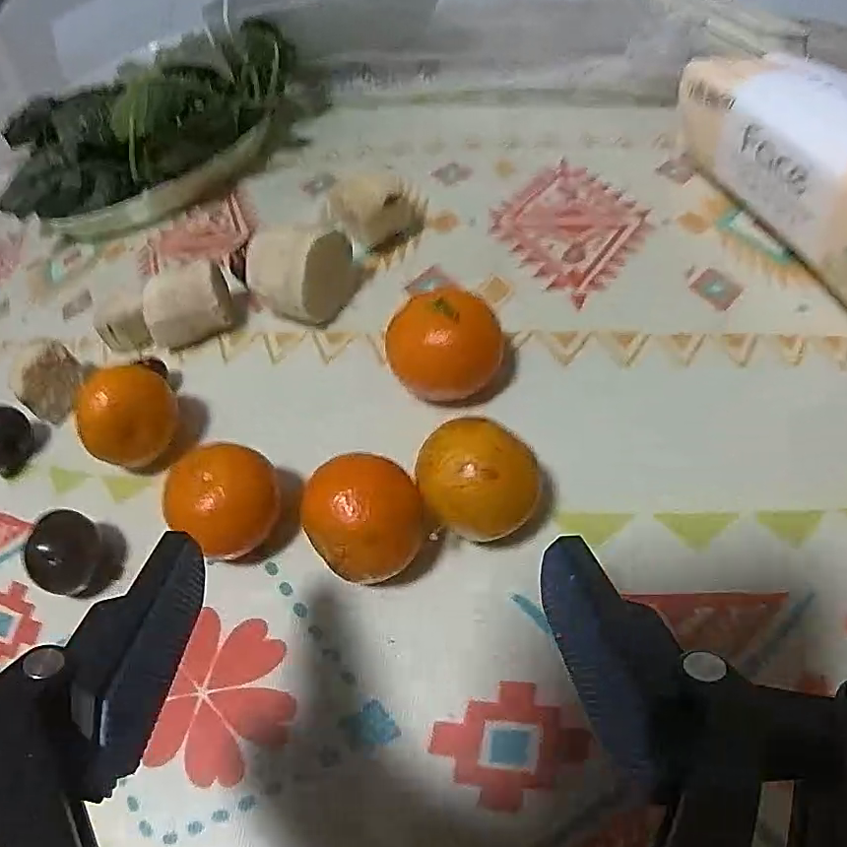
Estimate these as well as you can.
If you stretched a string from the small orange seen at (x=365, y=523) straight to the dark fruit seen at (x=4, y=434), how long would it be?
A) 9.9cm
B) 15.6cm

B)

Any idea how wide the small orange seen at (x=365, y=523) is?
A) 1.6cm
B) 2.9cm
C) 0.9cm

B)

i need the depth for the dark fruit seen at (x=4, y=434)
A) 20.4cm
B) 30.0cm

A)

